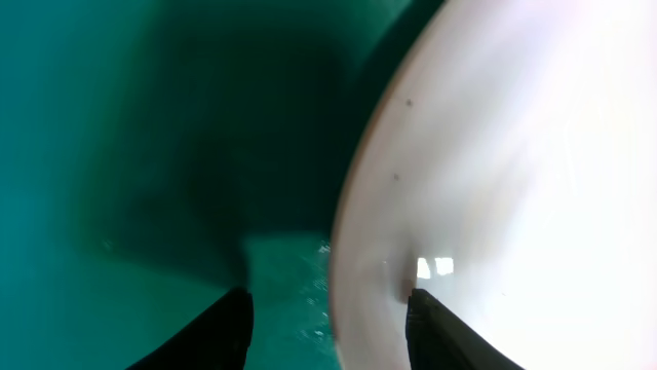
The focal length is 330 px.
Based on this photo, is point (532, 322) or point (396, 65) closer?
point (396, 65)

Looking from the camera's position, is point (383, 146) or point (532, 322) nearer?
point (383, 146)

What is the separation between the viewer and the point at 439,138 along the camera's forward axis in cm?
8.8

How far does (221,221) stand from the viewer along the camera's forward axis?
0.297 feet

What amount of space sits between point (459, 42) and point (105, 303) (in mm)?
123

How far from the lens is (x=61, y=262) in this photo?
94 millimetres

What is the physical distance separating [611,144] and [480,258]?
0.153ft

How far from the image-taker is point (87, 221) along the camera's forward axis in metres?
0.090

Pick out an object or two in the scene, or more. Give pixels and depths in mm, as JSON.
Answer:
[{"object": "plate", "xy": [513, 154], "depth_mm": 91}, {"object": "tray", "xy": [431, 185], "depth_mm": 92}]

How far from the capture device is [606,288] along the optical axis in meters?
0.108

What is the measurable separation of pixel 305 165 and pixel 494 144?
0.051 metres

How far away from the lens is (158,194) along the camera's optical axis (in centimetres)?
8.8

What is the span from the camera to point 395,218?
0.095 m

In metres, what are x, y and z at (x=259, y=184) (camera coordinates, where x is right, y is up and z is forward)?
(-0.019, 0.000, 0.089)

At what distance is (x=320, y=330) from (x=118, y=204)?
71mm

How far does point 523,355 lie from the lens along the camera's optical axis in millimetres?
115

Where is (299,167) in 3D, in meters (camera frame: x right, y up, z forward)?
(-0.008, 0.005, 0.088)
